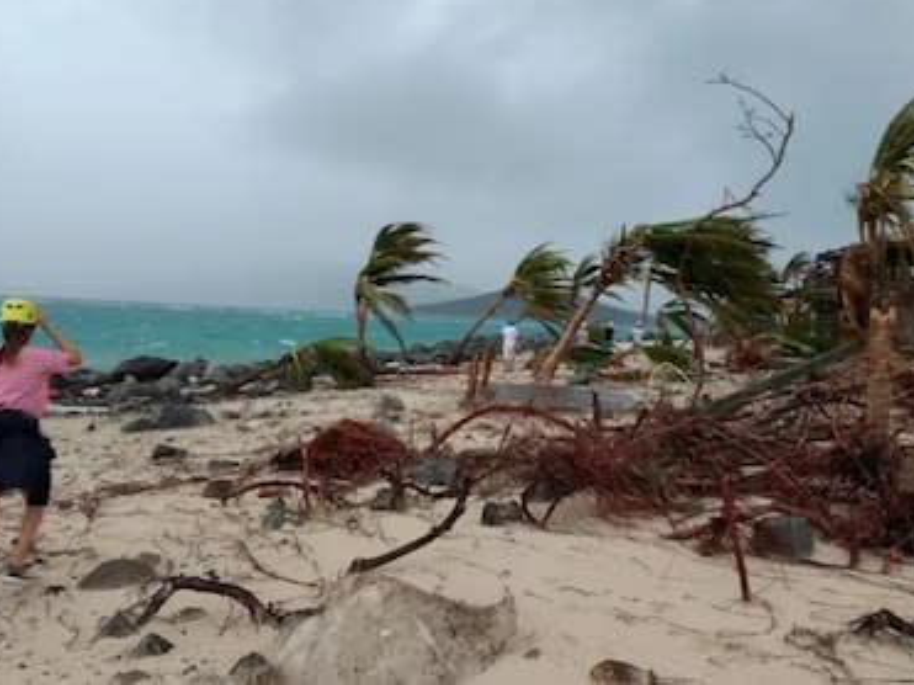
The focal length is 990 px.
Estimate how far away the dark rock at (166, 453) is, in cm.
598.8
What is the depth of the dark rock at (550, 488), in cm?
421.5
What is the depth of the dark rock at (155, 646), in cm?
271.9
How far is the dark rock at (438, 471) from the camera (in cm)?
481.2
